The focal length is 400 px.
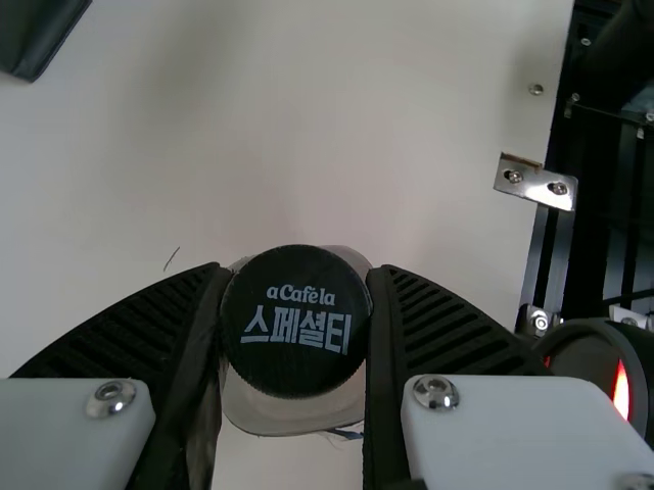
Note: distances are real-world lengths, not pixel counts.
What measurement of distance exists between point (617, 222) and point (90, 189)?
461 mm

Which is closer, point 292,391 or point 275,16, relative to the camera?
point 292,391

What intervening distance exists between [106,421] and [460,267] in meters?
0.301

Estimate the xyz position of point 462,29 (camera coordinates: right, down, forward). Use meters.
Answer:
(0.136, -0.212, 0.399)

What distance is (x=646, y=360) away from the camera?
16.0 centimetres

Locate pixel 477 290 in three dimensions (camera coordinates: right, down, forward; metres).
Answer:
(0.122, 0.042, 0.321)

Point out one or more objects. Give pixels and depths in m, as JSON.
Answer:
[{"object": "coffee bottle", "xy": [296, 323], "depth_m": 0.101}]

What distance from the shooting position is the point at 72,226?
335 millimetres

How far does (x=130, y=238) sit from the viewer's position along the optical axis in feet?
1.091

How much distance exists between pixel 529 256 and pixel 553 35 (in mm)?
238

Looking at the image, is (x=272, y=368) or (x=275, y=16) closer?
(x=272, y=368)

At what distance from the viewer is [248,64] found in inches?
15.15

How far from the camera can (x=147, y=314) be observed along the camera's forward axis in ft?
0.315

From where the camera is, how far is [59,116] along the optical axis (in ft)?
1.205

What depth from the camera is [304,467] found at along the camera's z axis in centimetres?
28.2

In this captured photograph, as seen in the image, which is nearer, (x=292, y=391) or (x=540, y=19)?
(x=292, y=391)

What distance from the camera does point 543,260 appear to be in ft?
1.092
